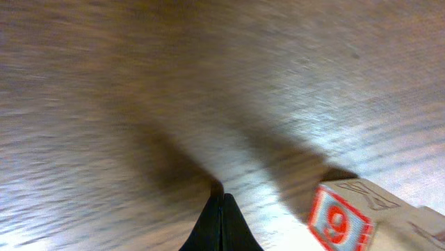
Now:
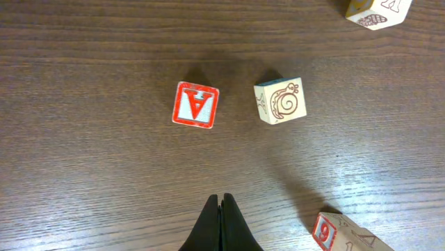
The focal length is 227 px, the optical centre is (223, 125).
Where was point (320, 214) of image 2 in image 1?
[323, 187]
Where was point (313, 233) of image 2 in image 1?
[310, 223]
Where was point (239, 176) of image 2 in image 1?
[116, 134]
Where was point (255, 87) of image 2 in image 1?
out of view
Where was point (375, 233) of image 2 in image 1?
[406, 196]
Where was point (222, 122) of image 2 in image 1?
out of view
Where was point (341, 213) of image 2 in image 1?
[356, 177]
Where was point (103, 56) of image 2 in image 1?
out of view
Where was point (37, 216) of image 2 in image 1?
out of view
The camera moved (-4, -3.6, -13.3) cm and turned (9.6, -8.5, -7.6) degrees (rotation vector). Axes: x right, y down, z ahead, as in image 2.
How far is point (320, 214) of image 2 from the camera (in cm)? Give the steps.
Match in image 1: (323, 187)
Lens distortion: small
Without the rotation = (323, 187) rotated by (-9.6, 8.5, 7.6) degrees = (362, 255)
Parallax in x = 362 - 320 = 42 px
Pixels from centre = 362 - 223 = 139 px
Depth = (focal length * move right - pixels from centre * move ahead) / parallax = (227 * (-4) - 139 * (-13.3)) / 42 = (-908 - (-1848.7)) / 42 = 940.7 / 42 = 22.4 cm
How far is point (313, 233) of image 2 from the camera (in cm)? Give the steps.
Match in image 1: (310, 223)
Lens distortion: small
Without the rotation = (310, 223) rotated by (-9.6, 8.5, 7.6) degrees = (343, 297)
Parallax in y = 297 - 233 = 64 px
Pixels from centre = 297 - 125 = 172 px
Depth = (focal length * move down - pixels from centre * move ahead) / parallax = (227 * (-3.6) - 172 * (-13.3)) / 64 = (-817.2 - (-2287.6)) / 64 = 1470.4 / 64 = 23.0 cm
